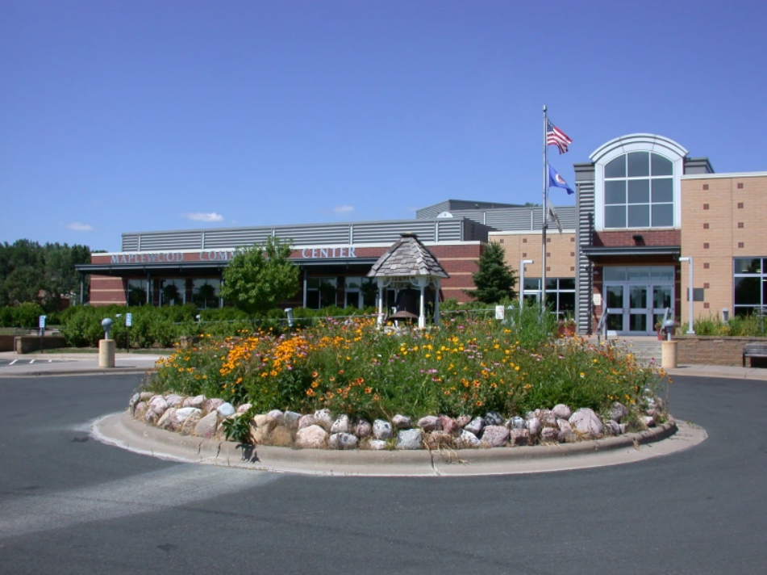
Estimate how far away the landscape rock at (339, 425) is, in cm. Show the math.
Endpoints: (330, 428), (351, 427)
Real span ≈ 24.5 cm
Span in pixels = √((351 − 330)² + (428 − 427)²) = 21 px
Focal length ≈ 740 px
Depth = focal length × real span ÷ span in pixels = 740 × 24.5 ÷ 21 = 863.3 cm
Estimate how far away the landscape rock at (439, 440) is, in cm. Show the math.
Endpoints: (425, 440), (453, 438)
Real span ≈ 32.7 cm
Span in pixels = √((453 − 425)² + (440 − 438)²) = 28 px
Depth = focal length × real span ÷ span in pixels = 740 × 32.7 ÷ 28 = 864.2 cm
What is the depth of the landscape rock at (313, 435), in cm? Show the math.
Endpoints: (295, 436), (328, 436)
Real span ≈ 37.9 cm
Span in pixels = 328 − 295 = 33 px
Depth = focal length × real span ÷ span in pixels = 740 × 37.9 ÷ 33 = 849.9 cm
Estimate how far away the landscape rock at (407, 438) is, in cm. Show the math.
Endpoints: (397, 438), (422, 438)
Real span ≈ 29.1 cm
Span in pixels = 422 − 397 = 25 px
Depth = focal length × real span ÷ span in pixels = 740 × 29.1 ÷ 25 = 861.4 cm
